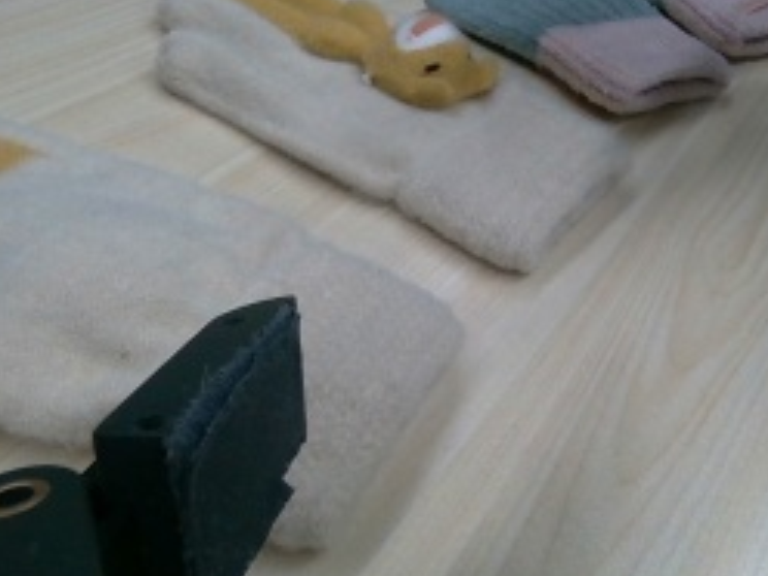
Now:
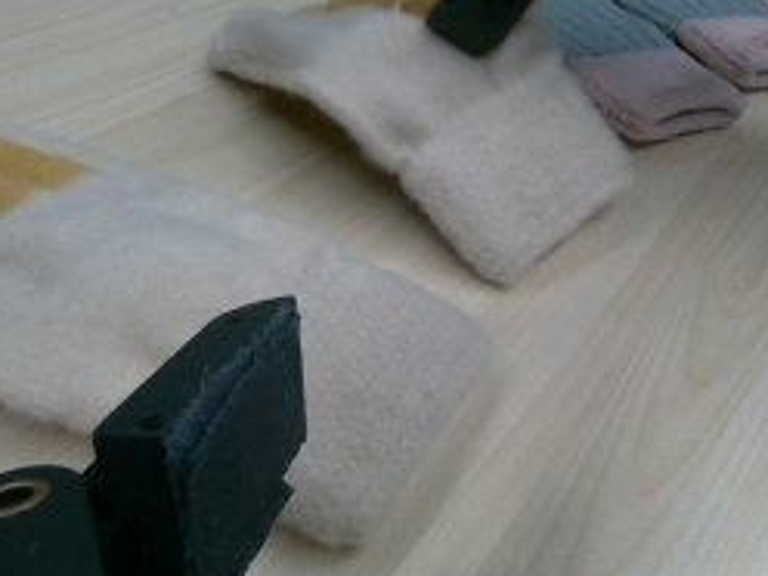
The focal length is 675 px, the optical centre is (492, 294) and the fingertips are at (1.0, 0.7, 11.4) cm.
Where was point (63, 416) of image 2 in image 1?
out of view
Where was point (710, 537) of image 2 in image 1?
[694, 528]
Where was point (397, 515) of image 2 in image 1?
[362, 514]
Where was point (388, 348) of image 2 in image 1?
[351, 337]
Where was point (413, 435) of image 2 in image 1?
[376, 429]
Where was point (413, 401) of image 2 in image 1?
[376, 393]
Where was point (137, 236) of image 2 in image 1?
[82, 223]
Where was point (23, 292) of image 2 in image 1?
out of view
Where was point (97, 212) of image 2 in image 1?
[40, 198]
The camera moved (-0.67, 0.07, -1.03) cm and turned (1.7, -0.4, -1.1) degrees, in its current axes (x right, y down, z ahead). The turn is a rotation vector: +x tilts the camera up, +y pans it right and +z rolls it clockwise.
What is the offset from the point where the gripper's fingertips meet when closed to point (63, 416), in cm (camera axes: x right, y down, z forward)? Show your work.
Match in image 1: out of view, so can't triangulate
Depth by eye ≈ 15.9 cm
Right of the camera = (x - centre x) · depth / focal length = (63 - 492) · 15.9 / 675 = -10.1 cm
Down from the camera = (y - centre y) · depth / focal length = (416 - 294) · 15.9 / 675 = 2.9 cm
From the fingertips = (right, down, depth) - fingertips = (-10.1, 2.9, 15.9) - (1.0, 0.7, 11.4) = (-11.1, 2.2, 4.5) cm
Would the fingertips close on that exact spot? no
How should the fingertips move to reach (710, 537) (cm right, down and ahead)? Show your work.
Match in image 1: (694, 528)
Lens distortion: small
Without the rotation = (694, 528) rotated by (-1.7, 0.4, 1.1) degrees = (697, 555)
Disparity in y = 555 - 537 = 18 px
Pixels from centre = 555 - 294 = 261 px
Depth = (focal length · move down - pixels from centre · move ahead) / disparity = (675 · 0.07 - 261 · (-1.03)) / 18 = (47.25 - (-268.83)) / 18 = 316.08 / 18 = 17.6 cm
Right of the camera = (x - centre x) · depth / focal length = (710 - 492) · 17.6 / 675 = 5.7 cm
Down from the camera = (y - centre y) · depth / focal length = (537 - 294) · 17.6 / 675 = 6.3 cm
From the fingertips = (right, down, depth) - fingertips = (5.7, 6.3, 17.6) - (1.0, 0.7, 11.4) = (4.7, 5.6, 6.2) cm
Would the fingertips close on that exact spot? no
